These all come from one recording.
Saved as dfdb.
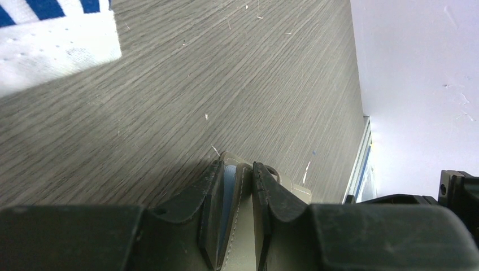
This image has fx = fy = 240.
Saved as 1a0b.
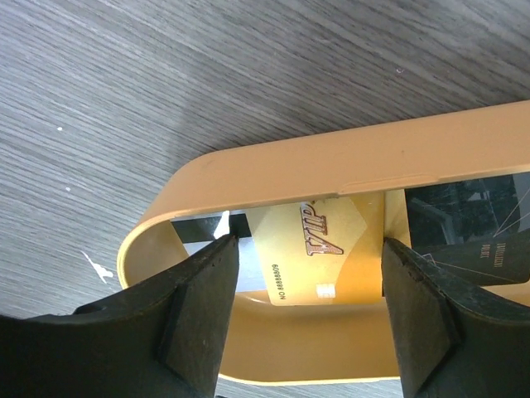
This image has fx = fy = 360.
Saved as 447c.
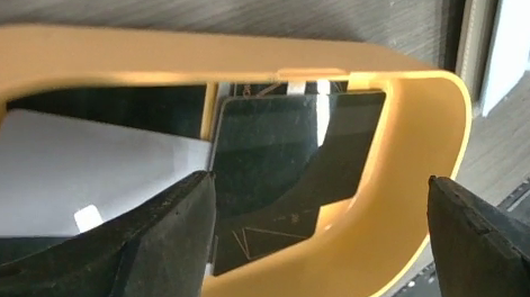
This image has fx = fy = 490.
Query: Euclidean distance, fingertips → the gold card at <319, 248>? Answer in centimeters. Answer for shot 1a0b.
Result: ~0.6 centimetres
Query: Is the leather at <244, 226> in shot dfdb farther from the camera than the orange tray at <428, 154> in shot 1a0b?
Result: yep
